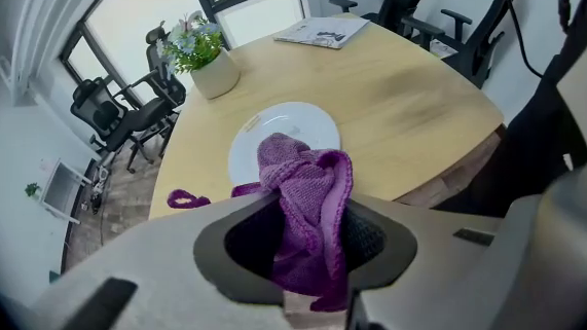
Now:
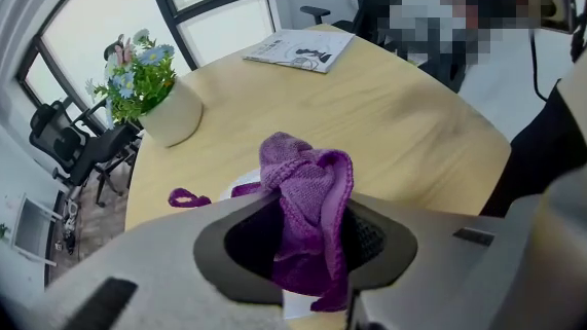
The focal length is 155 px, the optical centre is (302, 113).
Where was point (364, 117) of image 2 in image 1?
[362, 78]
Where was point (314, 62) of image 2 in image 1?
[330, 40]
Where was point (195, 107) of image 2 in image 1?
[235, 70]
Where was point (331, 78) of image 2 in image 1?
[343, 53]
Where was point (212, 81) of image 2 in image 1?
[246, 57]
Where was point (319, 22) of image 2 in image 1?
[345, 12]
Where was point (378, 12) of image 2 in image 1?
[406, 4]
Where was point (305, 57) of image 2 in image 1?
[324, 37]
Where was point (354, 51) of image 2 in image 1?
[365, 33]
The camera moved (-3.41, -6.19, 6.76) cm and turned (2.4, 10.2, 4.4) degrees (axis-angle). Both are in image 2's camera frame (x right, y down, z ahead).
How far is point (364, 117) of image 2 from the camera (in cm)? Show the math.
Match in image 1: (362, 78)
Lens distortion: small
With the camera's turn undone = (362, 78) rotated by (-2.4, -10.2, -4.4) degrees = (329, 83)
Disparity in x = 329 - 364 = -35 px
Pixels from centre = 329 - 302 = 27 px
Depth = (focal length · move right - pixels from centre · move ahead) / disparity = (155 · (-3.41) - 27 · 6.76) / (-35) = (-528.55 - 182.52) / (-35) = -711.07 / (-35) = 20.3 cm
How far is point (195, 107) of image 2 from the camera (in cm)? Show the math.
Match in image 1: (235, 70)
Lens distortion: too large to triangulate
Depth ≈ 25.2 cm
